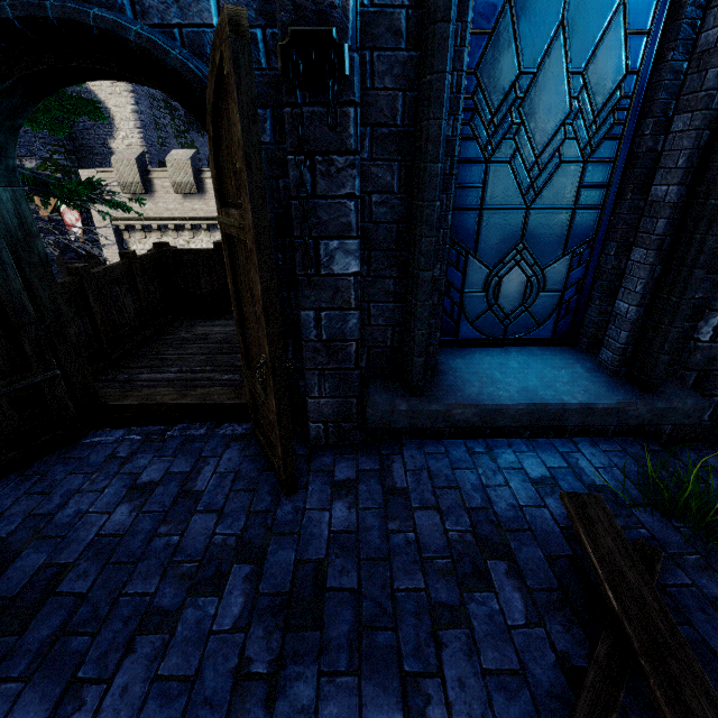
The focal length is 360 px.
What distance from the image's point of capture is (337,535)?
90.4 inches

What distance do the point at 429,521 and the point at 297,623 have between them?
3.27 feet

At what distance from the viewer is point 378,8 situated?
1.92 m

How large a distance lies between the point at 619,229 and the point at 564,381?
1217mm

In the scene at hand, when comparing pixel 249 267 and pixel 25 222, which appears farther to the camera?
pixel 25 222

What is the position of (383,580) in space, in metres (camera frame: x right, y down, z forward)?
(0.14, 1.25, 2.03)

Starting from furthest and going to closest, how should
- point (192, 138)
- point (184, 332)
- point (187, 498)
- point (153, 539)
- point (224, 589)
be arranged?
point (192, 138), point (184, 332), point (187, 498), point (153, 539), point (224, 589)

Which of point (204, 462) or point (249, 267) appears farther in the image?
point (204, 462)

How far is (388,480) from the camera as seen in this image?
272 cm

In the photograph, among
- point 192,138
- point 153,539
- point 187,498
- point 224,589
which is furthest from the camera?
point 192,138

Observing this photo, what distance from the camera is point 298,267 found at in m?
2.44

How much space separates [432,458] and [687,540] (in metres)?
1.62

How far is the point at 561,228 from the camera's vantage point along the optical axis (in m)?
2.79

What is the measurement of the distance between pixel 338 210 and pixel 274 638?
240cm

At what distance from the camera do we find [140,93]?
25.1m

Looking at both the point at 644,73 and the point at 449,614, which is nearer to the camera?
the point at 449,614

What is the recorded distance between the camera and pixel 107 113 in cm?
2478

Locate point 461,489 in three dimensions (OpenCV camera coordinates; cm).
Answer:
(76, 96, 264)

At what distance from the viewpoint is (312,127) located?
2090 mm

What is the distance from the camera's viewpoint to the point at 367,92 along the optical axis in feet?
6.81

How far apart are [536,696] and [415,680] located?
525 mm

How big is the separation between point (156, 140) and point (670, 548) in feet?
115

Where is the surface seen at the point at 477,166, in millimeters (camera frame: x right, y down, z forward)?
(858, -1394, 2602)
